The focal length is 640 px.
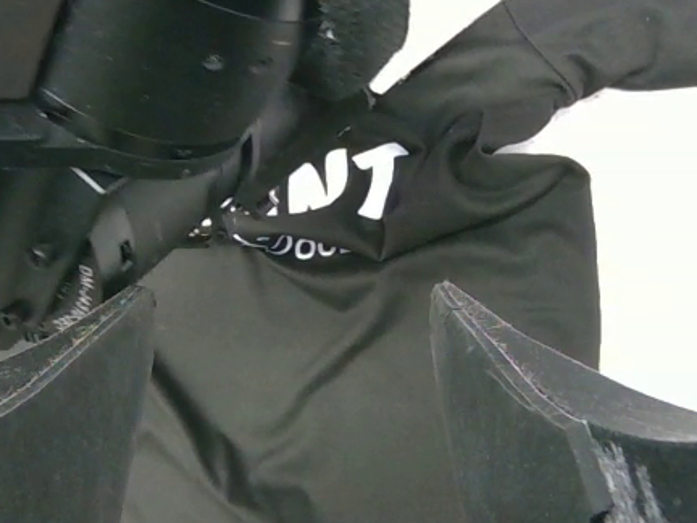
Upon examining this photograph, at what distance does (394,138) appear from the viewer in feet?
1.06

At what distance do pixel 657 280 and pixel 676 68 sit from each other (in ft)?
0.32

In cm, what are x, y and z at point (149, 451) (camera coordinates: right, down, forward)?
(-11.0, 10.4, 34.9)

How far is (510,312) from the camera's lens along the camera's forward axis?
297 millimetres

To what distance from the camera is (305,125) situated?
0.637 ft

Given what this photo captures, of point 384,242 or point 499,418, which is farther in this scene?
point 384,242

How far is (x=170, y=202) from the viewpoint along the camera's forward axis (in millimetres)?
143

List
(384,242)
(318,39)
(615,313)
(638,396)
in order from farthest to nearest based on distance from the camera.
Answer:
(384,242), (615,313), (318,39), (638,396)

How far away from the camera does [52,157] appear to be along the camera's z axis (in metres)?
0.10

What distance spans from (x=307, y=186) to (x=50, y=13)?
24.9 centimetres

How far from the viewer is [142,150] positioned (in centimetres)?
10.8

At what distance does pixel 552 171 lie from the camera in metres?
0.29

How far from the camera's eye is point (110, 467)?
0.383ft

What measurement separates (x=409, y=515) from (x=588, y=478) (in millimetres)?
250

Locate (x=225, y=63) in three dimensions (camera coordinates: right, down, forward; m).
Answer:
(-0.020, -0.032, 0.098)

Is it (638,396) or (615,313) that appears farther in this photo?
(615,313)

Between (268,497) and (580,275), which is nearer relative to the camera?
(580,275)

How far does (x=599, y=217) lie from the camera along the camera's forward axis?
29.2 cm

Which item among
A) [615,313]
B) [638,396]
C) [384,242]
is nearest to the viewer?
[638,396]

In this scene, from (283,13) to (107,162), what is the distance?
4.1 cm

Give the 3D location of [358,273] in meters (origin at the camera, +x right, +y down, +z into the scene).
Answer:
(0.005, 0.006, 0.320)

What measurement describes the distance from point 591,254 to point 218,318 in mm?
193

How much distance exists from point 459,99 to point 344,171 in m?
0.07
